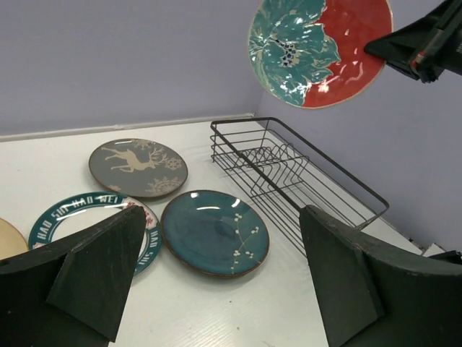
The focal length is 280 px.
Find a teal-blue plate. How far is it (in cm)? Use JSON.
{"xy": [211, 229], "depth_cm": 56.2}
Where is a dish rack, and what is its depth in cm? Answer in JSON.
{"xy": [278, 168], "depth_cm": 84.7}
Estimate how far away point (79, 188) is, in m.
0.553
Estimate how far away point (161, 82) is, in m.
0.786
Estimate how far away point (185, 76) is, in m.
0.826
